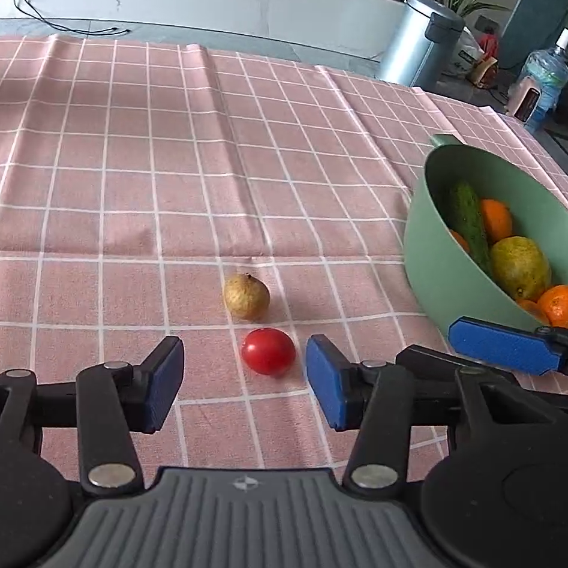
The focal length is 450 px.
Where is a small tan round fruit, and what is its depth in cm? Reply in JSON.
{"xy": [246, 295], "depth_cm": 25.4}
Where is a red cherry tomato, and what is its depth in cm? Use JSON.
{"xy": [269, 351], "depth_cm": 23.4}
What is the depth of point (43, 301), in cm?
23.8
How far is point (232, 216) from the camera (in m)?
0.323
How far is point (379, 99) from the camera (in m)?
0.550
